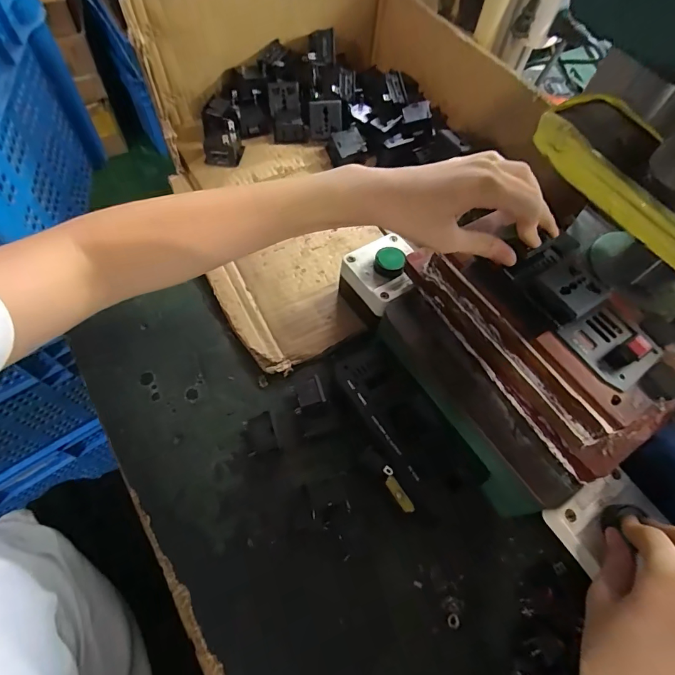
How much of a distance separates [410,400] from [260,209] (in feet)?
0.629

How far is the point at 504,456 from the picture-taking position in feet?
0.993

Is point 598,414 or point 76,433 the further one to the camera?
point 76,433

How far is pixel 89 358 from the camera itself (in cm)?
35.5

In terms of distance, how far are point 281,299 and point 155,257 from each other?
0.484 feet

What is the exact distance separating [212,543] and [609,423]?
11.68 inches

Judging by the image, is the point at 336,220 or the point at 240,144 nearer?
the point at 336,220

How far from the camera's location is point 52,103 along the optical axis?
21.46 inches

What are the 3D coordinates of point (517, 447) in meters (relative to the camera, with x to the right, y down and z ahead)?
(0.132, 0.081, 0.296)

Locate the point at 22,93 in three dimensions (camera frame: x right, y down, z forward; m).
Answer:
(-0.367, -0.285, 0.463)

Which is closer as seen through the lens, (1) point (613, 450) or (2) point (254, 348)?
(1) point (613, 450)

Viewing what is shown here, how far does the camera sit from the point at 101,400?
348mm

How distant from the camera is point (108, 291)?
0.920 ft

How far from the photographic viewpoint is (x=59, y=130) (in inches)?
22.04

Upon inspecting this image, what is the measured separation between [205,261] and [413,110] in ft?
1.131

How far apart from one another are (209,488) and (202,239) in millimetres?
200

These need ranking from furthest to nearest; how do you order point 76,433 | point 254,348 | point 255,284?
1. point 76,433
2. point 255,284
3. point 254,348

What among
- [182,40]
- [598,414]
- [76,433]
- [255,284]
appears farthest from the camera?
[76,433]

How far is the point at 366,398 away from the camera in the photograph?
335 mm

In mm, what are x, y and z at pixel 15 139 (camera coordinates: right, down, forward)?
(-360, -221, 443)

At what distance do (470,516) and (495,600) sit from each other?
59mm

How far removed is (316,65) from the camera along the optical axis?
519 mm

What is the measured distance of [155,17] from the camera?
0.438 metres
